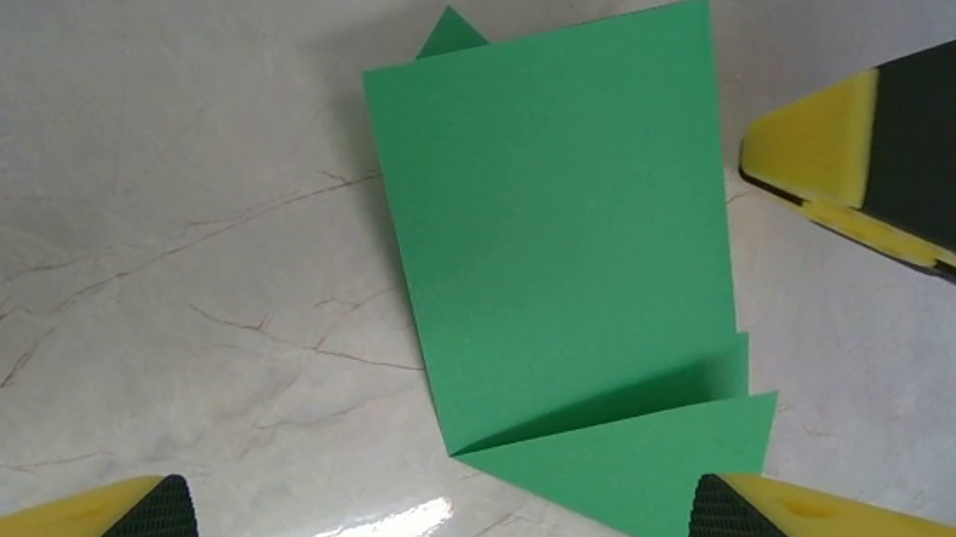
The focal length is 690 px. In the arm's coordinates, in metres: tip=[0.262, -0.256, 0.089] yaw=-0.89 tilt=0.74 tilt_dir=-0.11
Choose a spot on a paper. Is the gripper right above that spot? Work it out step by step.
Paper: at (551, 159)
Going straight down, the gripper lands at: (266, 421)
Error right in the image ≈ 0.061 m
Error up in the image ≈ 0.060 m
Image right, in the arm's axes = (cos(yaw), sin(yaw)) = (cos(-0.89), sin(-0.89)) = (0.629, -0.777)
Image up, in the arm's axes = (-sin(yaw), cos(yaw)) = (0.777, 0.629)
Move = error right · image right + error up · image up = 0.061 · (0.629, -0.777) + 0.060 · (0.777, 0.629) = (0.085, -0.010) m
Goal = tip + move = (0.262, -0.256) + (0.085, -0.010) = (0.347, -0.266) m
Length of the move = √(0.085² + (-0.010)²) = 0.086 m
Lined up (within 0.02 m)? 0.086 ≥ 0.02, so no
